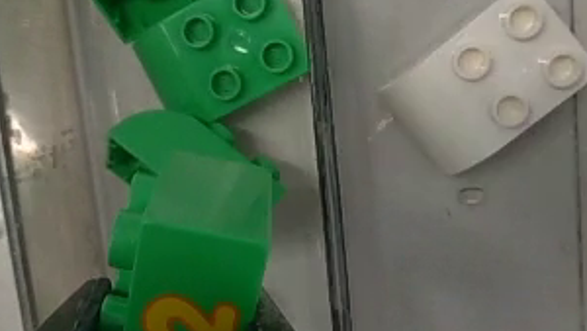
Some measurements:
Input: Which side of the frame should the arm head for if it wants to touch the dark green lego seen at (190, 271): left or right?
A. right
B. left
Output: B
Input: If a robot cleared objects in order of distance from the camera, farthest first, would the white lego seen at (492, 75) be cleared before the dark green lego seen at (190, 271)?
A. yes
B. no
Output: A
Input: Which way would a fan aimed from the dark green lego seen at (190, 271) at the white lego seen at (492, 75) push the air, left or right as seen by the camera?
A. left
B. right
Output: B
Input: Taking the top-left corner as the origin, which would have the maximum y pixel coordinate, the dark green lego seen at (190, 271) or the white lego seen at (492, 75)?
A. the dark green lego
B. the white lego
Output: A
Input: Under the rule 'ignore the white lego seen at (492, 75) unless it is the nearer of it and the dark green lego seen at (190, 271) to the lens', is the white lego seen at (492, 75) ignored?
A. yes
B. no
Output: A
